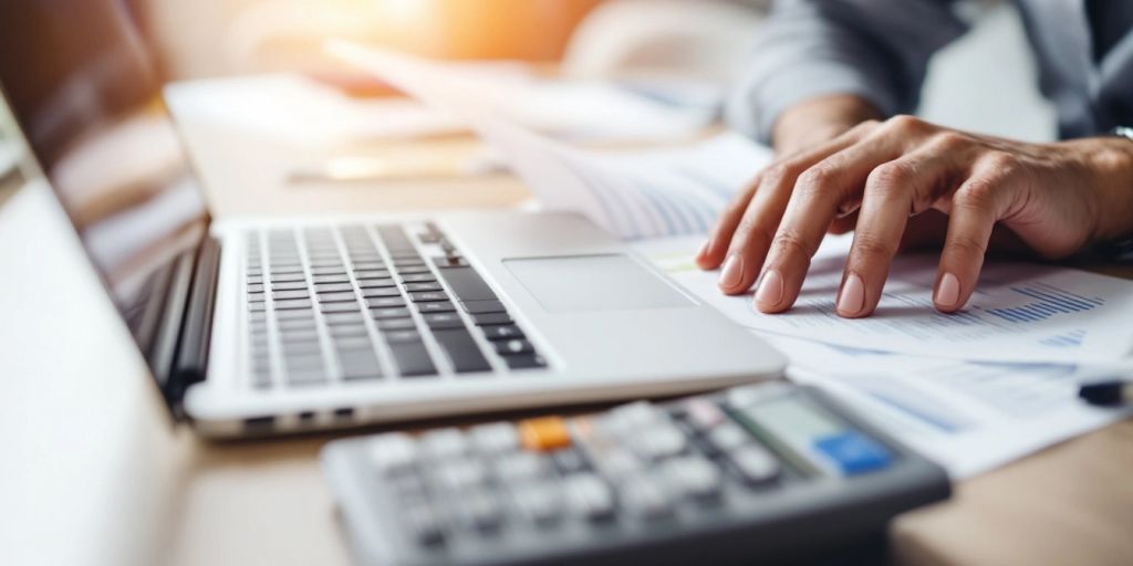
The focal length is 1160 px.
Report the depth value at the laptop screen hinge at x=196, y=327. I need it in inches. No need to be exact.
18 in.
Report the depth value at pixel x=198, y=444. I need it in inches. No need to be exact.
16 in.
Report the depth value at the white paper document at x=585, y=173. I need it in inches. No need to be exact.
28 in.
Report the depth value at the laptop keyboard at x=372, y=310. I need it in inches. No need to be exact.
18 in.
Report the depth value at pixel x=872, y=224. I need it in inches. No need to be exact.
20 in.
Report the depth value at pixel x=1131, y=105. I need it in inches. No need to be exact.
30 in.
